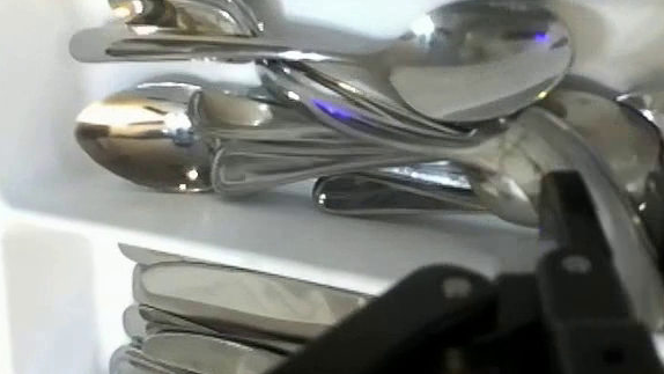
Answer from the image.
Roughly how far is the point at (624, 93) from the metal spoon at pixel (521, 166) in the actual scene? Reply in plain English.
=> ~3.7 cm
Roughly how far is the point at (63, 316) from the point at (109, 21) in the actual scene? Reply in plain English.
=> ~11.8 cm
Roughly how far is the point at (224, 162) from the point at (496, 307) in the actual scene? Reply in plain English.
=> ~20.5 cm
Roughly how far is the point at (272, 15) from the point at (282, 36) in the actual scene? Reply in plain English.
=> ~0.8 cm
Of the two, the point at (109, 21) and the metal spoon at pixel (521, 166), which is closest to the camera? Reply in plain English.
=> The metal spoon at pixel (521, 166) is closer.
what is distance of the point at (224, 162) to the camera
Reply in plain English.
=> The camera is 31.3 cm from the point at (224, 162).
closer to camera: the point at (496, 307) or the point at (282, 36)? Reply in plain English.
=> The closer one is the point at (496, 307).
